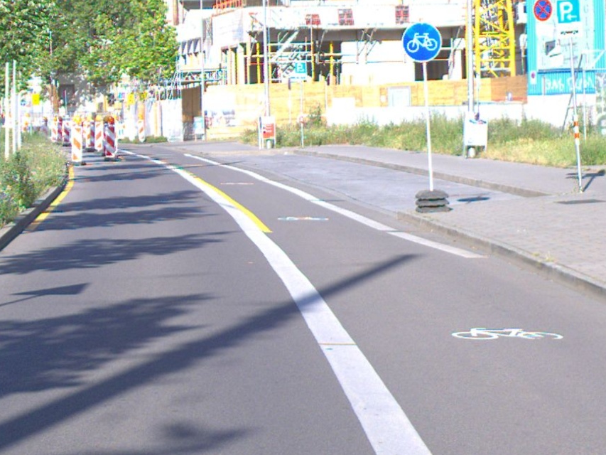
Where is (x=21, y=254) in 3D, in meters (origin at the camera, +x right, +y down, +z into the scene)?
(-3.02, 0.29, 26.10)

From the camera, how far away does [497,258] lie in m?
26.2

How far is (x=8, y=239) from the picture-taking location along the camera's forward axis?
89.1ft

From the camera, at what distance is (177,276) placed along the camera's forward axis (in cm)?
2286

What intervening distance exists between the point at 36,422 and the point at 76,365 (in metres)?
2.72

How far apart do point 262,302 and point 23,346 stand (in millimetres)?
4379

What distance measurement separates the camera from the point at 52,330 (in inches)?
671

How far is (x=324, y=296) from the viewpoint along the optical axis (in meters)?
20.3

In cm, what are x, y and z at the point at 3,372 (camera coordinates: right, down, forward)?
(-178, 86, 1445)

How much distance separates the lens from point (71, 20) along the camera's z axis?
71.9 meters

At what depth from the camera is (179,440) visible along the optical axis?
11447 mm

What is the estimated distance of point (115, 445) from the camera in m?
11.2

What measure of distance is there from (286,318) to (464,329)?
143 cm

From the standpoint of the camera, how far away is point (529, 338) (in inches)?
673

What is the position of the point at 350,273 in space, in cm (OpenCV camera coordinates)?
(46, 44, 2370)
